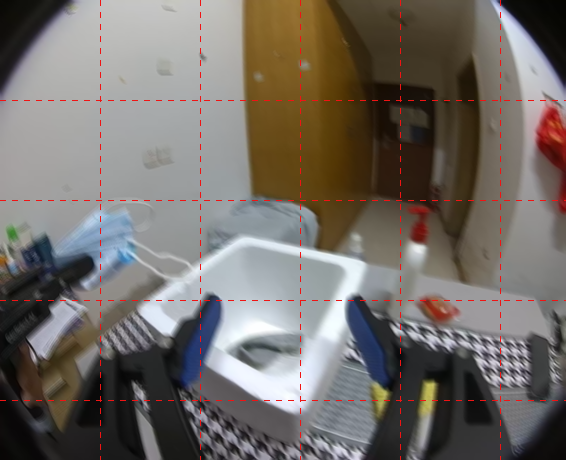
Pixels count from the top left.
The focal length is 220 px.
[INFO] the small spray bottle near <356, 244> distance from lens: 0.359 m
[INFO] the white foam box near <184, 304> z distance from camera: 0.204 m
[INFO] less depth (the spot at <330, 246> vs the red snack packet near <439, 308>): the red snack packet near <439, 308>
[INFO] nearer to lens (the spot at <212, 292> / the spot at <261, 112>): the spot at <212, 292>
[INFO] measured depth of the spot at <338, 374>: 0.257 m
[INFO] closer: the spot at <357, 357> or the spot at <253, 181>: the spot at <357, 357>
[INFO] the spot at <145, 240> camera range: 0.987 m
